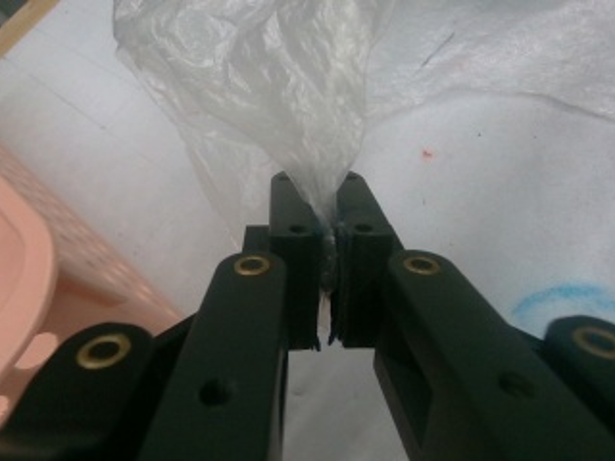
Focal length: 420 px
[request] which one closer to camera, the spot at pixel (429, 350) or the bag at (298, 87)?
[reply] Going with the spot at pixel (429, 350).
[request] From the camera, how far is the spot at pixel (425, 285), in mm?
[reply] Somewhere near 74 mm.
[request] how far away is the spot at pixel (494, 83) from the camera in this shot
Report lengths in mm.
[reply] 162 mm.
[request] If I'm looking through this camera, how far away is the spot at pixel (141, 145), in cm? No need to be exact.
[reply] That's 21 cm.
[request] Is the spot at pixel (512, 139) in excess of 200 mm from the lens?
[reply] no
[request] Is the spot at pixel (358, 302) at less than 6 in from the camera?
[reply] yes
